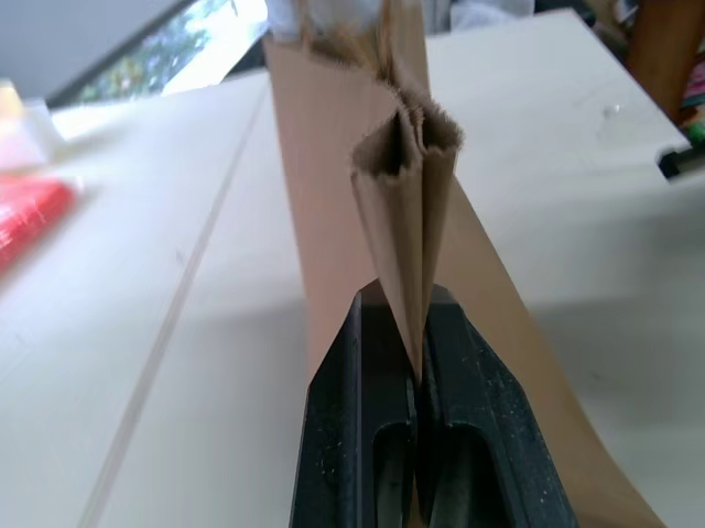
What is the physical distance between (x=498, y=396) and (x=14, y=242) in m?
0.479

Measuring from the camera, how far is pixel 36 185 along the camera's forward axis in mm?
451

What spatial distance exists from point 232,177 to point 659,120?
38.2 cm

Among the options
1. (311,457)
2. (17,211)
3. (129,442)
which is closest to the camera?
(311,457)

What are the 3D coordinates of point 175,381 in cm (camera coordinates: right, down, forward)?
(-11.3, 7.5, 27.6)

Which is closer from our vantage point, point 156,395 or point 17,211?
point 156,395

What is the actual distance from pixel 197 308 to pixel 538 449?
293 mm

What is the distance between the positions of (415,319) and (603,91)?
1.437 feet

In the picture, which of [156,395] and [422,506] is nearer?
[422,506]

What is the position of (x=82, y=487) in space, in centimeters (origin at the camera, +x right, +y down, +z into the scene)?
(-15.2, 12.6, 24.0)

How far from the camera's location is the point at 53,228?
0.441 m

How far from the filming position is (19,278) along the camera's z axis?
0.393m

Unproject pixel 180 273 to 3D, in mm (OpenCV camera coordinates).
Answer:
(-138, 7, 348)

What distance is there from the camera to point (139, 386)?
27.9cm

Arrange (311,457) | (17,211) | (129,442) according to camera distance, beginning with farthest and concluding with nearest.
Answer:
1. (17,211)
2. (129,442)
3. (311,457)

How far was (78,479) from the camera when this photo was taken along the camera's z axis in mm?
244

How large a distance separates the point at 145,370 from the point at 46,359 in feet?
0.304

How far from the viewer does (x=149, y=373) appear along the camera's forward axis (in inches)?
11.23

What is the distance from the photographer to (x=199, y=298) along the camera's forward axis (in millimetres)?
322

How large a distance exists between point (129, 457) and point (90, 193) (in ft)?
1.126

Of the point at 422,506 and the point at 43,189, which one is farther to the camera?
the point at 43,189

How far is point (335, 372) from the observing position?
0.212ft

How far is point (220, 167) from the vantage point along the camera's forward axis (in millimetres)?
453
